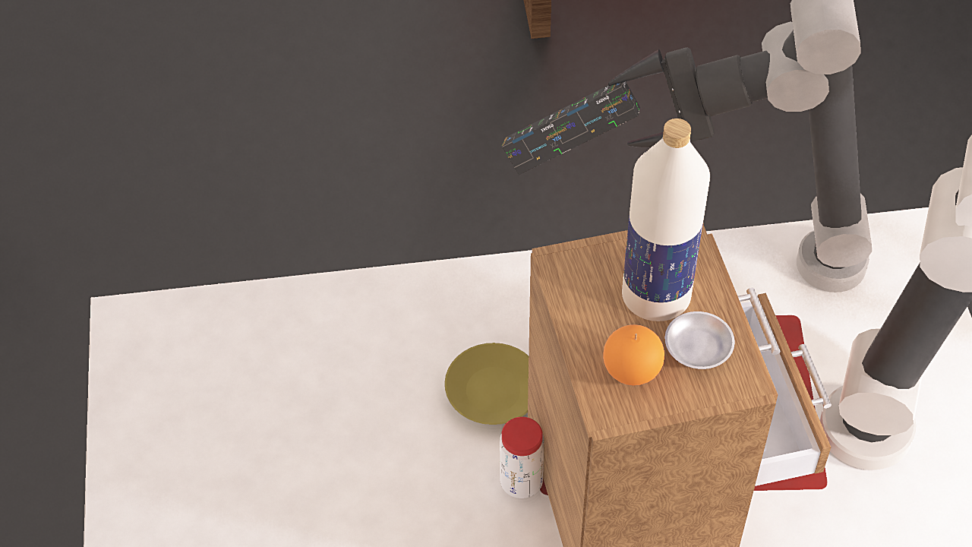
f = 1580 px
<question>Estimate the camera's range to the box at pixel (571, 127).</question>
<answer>approx. 2.28 m</answer>
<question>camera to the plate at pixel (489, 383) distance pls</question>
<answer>approx. 2.43 m</answer>
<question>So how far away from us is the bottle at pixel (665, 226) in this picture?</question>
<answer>approx. 1.83 m</answer>
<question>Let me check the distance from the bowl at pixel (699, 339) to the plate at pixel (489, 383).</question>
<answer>approx. 0.54 m</answer>
